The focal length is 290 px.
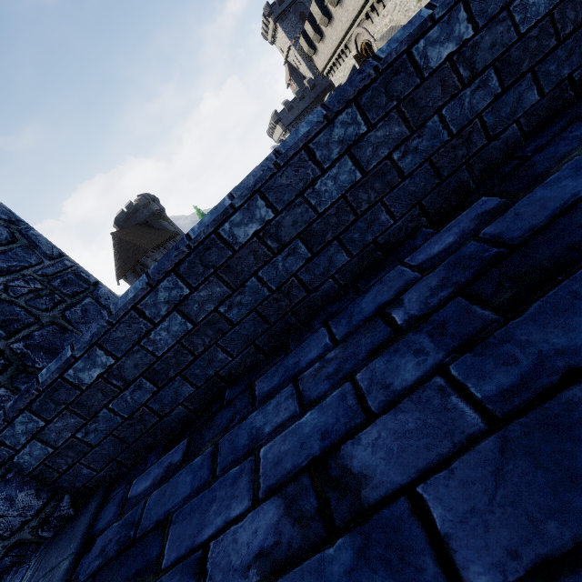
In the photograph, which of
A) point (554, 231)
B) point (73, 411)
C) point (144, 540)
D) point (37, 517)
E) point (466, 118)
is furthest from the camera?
point (37, 517)

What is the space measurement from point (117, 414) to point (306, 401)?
1579 mm

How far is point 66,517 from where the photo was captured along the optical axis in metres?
2.39

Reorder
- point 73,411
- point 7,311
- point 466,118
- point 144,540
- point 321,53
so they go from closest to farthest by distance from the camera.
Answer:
point 144,540, point 466,118, point 73,411, point 7,311, point 321,53

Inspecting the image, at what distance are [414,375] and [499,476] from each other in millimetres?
433

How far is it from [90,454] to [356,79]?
3237 millimetres

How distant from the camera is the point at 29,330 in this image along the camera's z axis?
132 inches

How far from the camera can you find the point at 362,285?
79.1 inches

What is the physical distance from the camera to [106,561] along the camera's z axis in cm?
175

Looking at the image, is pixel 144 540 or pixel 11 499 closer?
pixel 144 540

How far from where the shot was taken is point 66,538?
7.12 feet

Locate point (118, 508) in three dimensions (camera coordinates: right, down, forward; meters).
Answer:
(-1.24, 1.57, 2.10)

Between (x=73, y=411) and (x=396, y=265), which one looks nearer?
(x=396, y=265)

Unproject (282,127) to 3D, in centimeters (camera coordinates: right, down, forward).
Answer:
(-178, -3371, 6009)

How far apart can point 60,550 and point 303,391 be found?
7.30 feet

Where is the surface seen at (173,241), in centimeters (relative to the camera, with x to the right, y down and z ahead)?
(-2117, -891, 5231)

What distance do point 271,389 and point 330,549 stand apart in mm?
962

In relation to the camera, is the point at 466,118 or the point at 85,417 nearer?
the point at 466,118

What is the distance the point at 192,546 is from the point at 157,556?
30 centimetres

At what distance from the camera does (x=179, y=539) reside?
1.44 meters

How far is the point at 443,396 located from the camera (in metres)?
1.05

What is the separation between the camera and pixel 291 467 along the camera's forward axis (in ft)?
4.18

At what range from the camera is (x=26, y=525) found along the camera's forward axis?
2328mm
